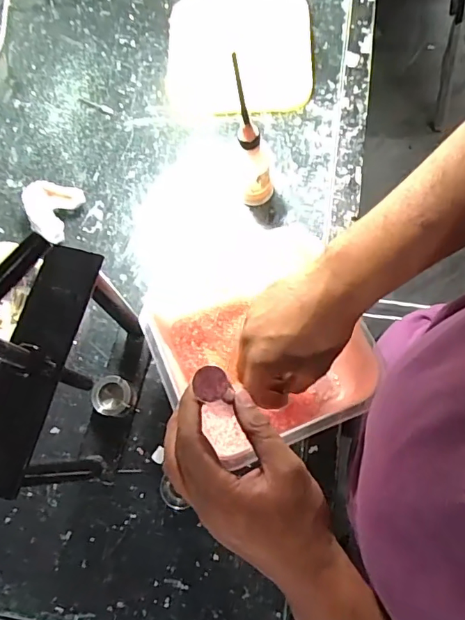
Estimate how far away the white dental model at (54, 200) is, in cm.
53.6
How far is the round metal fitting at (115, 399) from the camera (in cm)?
47.2
